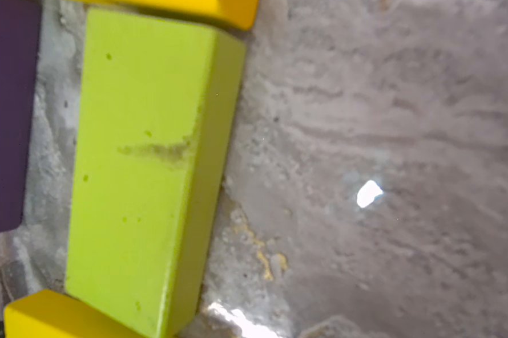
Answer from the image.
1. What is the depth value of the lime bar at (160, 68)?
7.1 cm.
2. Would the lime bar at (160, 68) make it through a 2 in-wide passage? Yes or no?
Yes.
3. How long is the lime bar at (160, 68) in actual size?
5.9 cm.
